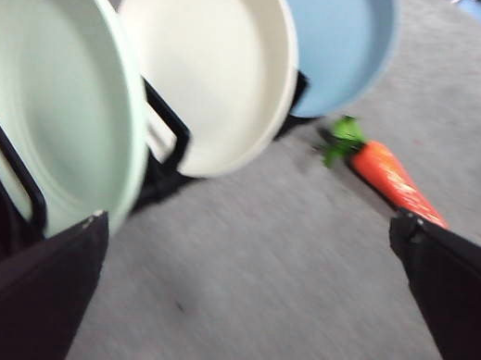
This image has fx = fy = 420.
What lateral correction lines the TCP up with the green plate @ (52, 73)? Left 15.0 centimetres
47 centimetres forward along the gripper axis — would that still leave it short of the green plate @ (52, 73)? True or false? False
